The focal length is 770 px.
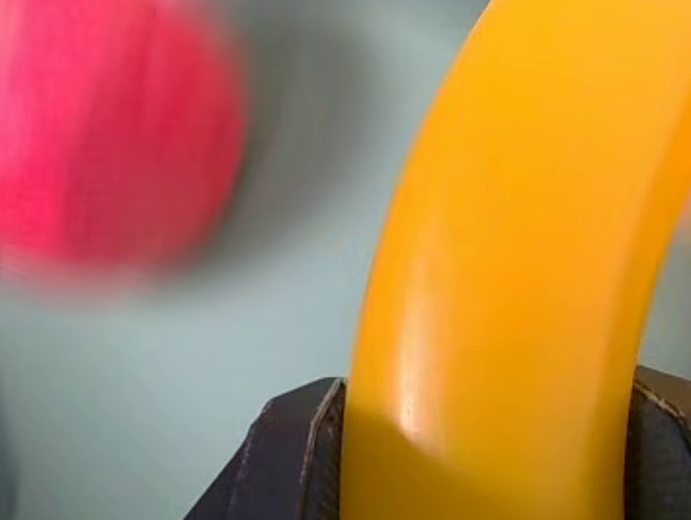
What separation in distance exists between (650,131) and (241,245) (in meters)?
0.123

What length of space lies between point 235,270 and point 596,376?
0.124m

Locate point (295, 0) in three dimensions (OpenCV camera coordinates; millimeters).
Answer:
(-12, -65, 202)

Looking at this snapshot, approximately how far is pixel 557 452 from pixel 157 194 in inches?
4.68

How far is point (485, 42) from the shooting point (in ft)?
0.301

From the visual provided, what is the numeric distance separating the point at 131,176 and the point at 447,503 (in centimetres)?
11.3

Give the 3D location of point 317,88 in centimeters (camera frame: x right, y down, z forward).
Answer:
(-0.7, -4.1, 19.4)

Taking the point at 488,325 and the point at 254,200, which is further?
the point at 254,200

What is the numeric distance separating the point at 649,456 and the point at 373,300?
0.034 meters

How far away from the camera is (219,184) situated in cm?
18.3

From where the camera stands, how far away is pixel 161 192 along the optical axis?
0.560 ft

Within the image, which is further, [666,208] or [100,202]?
[100,202]

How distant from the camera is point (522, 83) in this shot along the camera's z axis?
0.087 meters

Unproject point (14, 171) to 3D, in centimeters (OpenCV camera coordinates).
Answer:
(-6.4, -1.7, 15.5)

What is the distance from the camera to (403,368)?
0.263ft

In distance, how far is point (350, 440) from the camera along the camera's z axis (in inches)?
3.24

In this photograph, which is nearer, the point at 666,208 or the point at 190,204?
the point at 666,208

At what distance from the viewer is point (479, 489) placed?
0.073 m

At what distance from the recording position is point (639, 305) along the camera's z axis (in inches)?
3.13

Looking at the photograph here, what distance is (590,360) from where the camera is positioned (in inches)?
3.01
